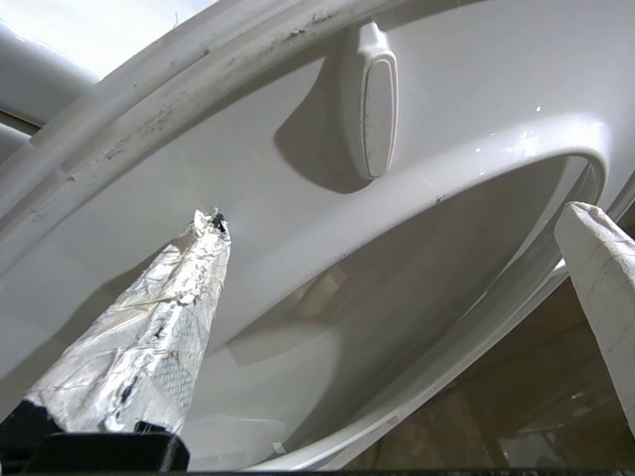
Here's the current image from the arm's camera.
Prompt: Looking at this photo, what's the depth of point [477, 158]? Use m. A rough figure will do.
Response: 0.14 metres

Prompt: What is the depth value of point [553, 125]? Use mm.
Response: 150 millimetres

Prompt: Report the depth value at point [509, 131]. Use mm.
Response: 143 millimetres

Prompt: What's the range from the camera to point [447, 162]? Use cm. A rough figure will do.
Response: 14 centimetres

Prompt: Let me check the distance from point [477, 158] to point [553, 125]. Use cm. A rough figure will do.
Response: 4 centimetres

